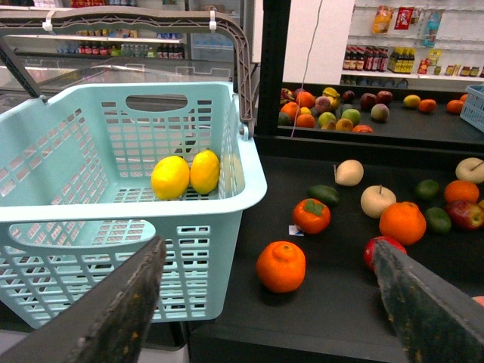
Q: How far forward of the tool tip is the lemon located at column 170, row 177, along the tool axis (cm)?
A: 36.9cm
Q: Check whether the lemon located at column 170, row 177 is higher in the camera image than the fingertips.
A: Yes
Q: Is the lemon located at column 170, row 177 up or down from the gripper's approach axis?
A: Down
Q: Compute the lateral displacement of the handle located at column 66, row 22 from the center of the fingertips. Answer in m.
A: 0.182m left
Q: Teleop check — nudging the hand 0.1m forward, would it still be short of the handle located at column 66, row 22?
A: Yes
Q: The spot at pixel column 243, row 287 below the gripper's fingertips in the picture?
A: Yes
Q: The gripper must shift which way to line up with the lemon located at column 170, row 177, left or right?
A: Left
